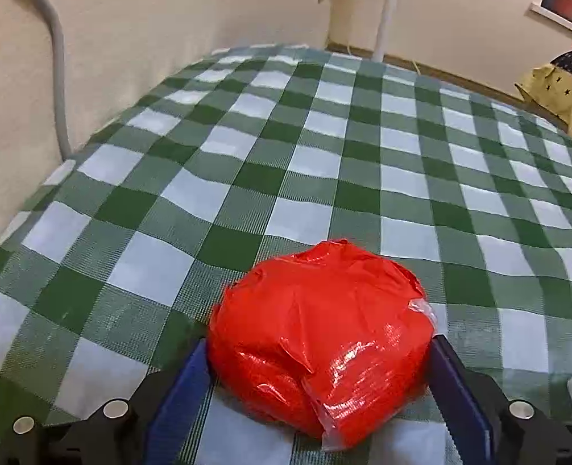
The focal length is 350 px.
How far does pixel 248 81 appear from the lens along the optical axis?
11.90 inches

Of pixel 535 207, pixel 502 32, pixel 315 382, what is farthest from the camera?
pixel 502 32

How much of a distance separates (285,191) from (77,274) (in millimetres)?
122

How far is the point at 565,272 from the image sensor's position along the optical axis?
16.1 cm

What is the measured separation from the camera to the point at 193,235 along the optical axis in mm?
169

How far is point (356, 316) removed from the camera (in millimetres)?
103

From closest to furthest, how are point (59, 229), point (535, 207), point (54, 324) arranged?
point (54, 324)
point (59, 229)
point (535, 207)

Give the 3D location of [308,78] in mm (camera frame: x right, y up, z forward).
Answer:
(19, 149, 315)

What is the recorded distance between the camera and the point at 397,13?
1.08m

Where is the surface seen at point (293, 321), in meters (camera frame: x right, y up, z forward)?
(0.002, -0.027, 0.103)

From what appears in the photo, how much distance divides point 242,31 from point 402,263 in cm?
46.8

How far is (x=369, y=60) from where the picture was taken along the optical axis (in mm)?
346

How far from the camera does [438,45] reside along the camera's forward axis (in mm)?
1120

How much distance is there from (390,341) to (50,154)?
0.807 feet

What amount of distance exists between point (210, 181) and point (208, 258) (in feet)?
0.19

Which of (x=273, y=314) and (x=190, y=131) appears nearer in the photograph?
(x=273, y=314)

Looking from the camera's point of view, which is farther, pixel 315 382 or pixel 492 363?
pixel 492 363

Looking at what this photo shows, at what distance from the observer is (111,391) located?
10.9 cm

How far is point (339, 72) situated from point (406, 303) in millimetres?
287

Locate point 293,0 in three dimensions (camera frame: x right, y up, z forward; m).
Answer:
(0.003, 0.529, 0.674)

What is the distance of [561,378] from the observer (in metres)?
0.12

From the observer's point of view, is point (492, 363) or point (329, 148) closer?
point (492, 363)

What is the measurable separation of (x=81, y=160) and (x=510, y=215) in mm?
282
